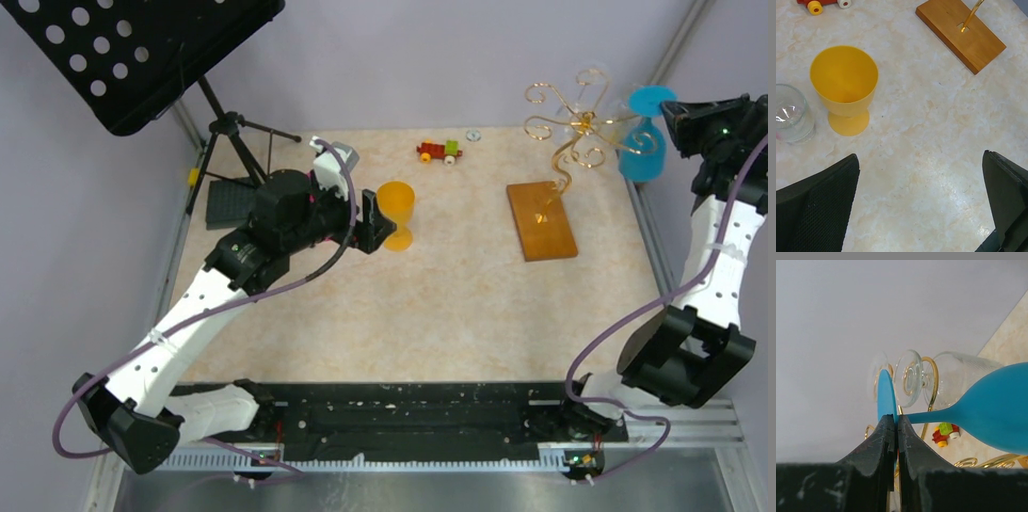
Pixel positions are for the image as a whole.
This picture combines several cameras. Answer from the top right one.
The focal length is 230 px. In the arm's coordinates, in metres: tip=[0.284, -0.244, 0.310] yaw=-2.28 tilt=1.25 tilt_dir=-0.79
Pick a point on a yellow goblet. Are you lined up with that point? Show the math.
Yellow goblet: pixel (845, 80)
Where the gripper would land if lowered vertically: (884, 195)
Gap right in the picture ≈ -0.080 m
Gap up in the picture ≈ 0.163 m
Picture right, in the arm's axes = (cos(yaw), sin(yaw)) = (cos(-2.28), sin(-2.28)) = (-0.651, -0.759)
Picture up, in the arm's axes = (-sin(yaw), cos(yaw)) = (0.759, -0.651)
Move = gap right × picture right + gap up × picture up = -0.080 × (-0.651, -0.759) + 0.163 × (0.759, -0.651) = (0.176, -0.045) m
New position = tip + move = (0.284, -0.244) + (0.176, -0.045) = (0.460, -0.289) m
Distance to move = √(0.176² + (-0.045)²) = 0.182 m
Lined up (within 0.02 m)? 0.182 ≥ 0.02, so no
